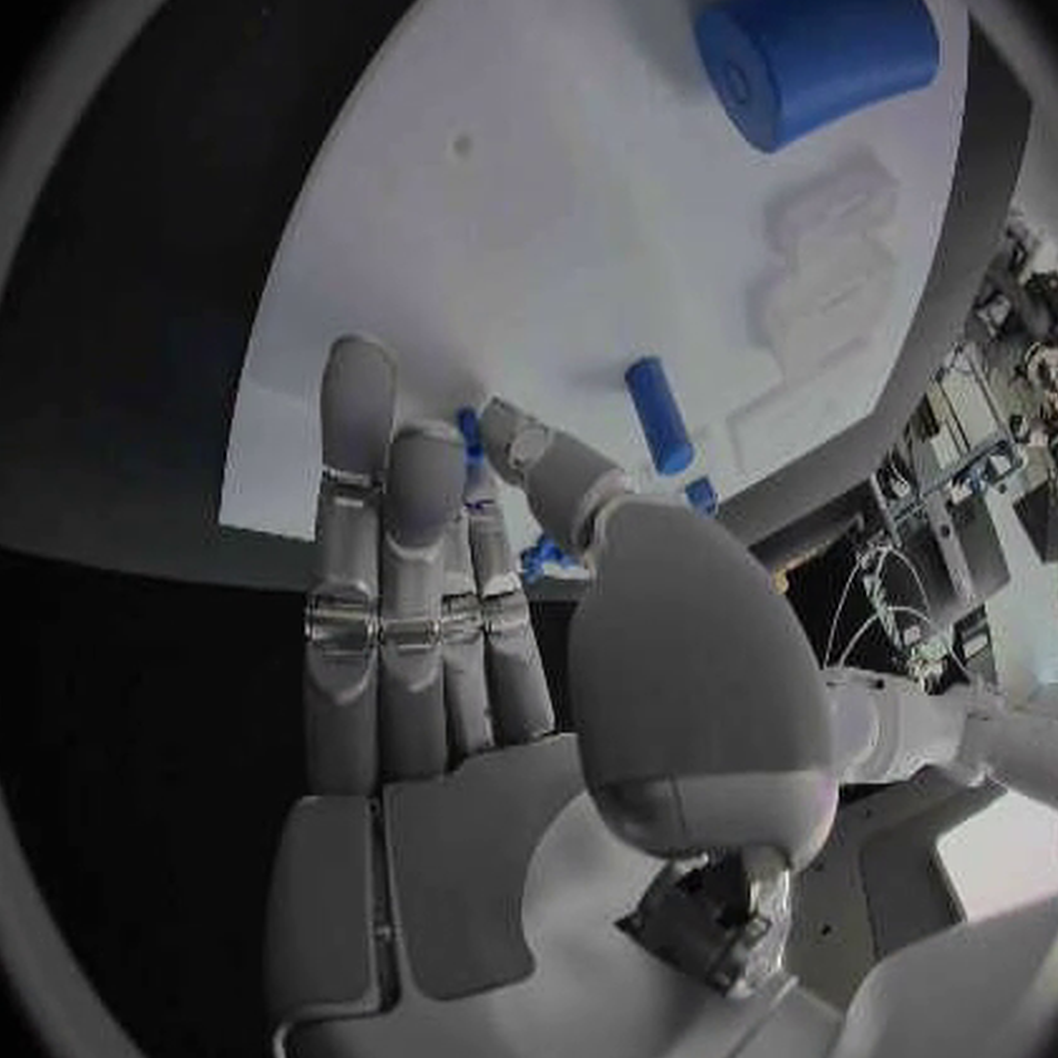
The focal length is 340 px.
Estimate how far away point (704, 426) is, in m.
0.208
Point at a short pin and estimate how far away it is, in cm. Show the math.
Location: (663, 416)
Endpoints: (639, 358), (679, 472)
Apparent span = sqrt((679 - 639)**2 + (472 - 358)**2) = 121 px
True span ~ 4.3 cm
Distance from the camera = focal length * true span / apparent span = 340 * 4.3 / 121 = 12.1 cm
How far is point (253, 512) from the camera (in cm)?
14.5
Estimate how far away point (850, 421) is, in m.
0.265
